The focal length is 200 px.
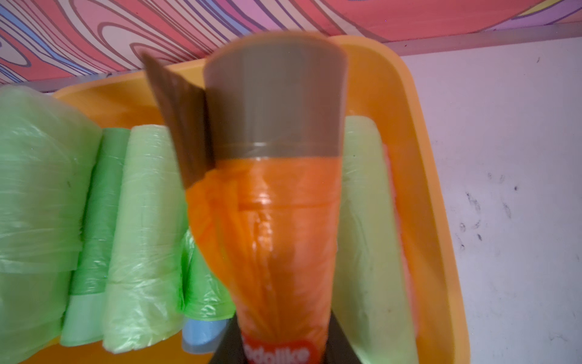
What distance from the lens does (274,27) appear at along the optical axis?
9.83 inches

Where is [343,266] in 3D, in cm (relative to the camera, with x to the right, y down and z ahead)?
(3.5, 4.4, 11.3)

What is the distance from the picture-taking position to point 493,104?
20.6cm

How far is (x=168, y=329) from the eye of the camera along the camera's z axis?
0.13 metres

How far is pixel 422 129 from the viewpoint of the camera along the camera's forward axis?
14.0cm

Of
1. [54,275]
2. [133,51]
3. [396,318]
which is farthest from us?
[133,51]

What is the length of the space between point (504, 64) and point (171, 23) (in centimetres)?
37.3

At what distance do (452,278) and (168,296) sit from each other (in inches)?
6.96

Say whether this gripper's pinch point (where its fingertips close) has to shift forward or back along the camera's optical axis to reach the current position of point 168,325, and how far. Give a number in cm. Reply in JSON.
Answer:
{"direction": "forward", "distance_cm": 3.9}

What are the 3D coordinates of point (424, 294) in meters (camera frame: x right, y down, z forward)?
(0.095, 0.070, 0.135)

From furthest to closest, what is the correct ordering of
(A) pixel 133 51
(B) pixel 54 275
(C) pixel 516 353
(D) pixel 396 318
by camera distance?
(A) pixel 133 51
(C) pixel 516 353
(B) pixel 54 275
(D) pixel 396 318

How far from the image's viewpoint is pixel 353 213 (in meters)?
0.12

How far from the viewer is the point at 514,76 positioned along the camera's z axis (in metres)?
0.21

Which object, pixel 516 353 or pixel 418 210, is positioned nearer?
pixel 418 210

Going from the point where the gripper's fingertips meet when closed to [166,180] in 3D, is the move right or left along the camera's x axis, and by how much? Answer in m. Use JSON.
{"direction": "left", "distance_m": 0.082}

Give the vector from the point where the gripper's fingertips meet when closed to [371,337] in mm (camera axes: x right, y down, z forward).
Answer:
(45, 22, 8)

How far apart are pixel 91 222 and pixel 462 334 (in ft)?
0.81

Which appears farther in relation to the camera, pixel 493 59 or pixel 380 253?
pixel 493 59

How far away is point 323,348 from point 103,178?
185mm

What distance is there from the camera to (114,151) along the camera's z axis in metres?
0.16

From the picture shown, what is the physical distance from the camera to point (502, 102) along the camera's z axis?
20.5 cm

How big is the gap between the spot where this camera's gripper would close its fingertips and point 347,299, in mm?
38

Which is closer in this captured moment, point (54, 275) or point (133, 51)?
point (54, 275)

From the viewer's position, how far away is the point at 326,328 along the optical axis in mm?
65

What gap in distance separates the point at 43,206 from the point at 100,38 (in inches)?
9.98

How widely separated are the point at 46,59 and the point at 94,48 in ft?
0.29

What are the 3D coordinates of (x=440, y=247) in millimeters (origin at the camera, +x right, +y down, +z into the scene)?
(96, 37, 123)
